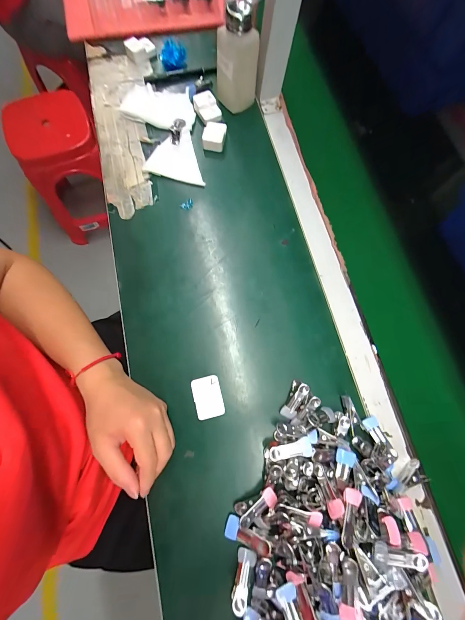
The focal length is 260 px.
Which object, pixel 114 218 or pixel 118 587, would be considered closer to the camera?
pixel 114 218

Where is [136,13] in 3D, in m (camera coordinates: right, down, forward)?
(-0.194, -0.601, 0.521)

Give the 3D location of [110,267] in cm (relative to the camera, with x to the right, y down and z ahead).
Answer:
(-57.6, -20.3, 121.6)

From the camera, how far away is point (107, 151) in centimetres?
43.5

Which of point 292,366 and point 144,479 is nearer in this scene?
point 144,479

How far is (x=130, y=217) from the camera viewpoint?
410 mm

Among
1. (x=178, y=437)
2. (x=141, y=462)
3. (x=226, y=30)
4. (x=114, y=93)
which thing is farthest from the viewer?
(x=114, y=93)

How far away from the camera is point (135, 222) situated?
1.348 feet

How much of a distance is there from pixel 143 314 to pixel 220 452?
212mm

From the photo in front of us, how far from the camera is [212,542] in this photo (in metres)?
0.312

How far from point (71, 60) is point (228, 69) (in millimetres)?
899

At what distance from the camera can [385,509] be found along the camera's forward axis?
0.294 metres

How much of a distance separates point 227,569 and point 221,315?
12.10 inches

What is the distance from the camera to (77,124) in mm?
830

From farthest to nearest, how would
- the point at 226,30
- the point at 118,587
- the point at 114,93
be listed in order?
the point at 118,587
the point at 114,93
the point at 226,30

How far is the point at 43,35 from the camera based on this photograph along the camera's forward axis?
88.9 centimetres

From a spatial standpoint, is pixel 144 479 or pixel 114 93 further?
pixel 114 93

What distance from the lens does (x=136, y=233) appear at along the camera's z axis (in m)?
0.405

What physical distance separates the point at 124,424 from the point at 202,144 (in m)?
0.444

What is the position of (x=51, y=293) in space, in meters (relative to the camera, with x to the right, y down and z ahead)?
(-0.249, -0.023, 0.355)

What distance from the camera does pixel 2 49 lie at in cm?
90.0

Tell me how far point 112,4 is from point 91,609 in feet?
4.353

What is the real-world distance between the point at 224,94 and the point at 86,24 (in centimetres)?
34.3
